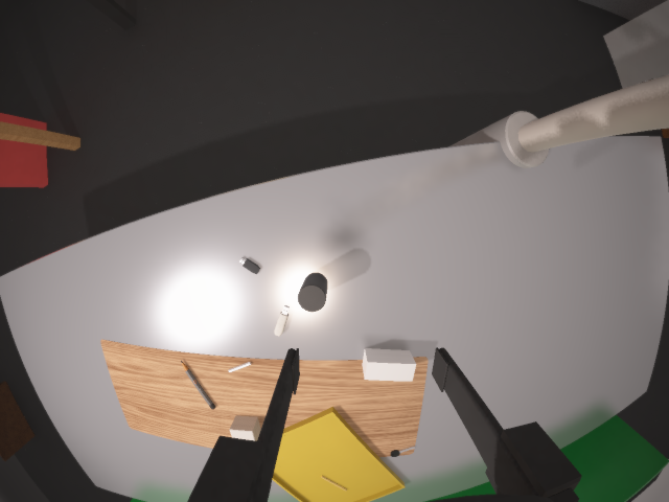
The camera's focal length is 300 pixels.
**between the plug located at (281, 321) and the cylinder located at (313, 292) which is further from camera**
plug

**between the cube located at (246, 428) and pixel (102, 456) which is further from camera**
pixel (102, 456)

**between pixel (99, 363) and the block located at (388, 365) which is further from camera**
pixel (99, 363)

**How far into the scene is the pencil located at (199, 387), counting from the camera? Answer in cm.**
43.8

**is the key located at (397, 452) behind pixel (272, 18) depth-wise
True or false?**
False.

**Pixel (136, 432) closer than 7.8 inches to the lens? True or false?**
False.

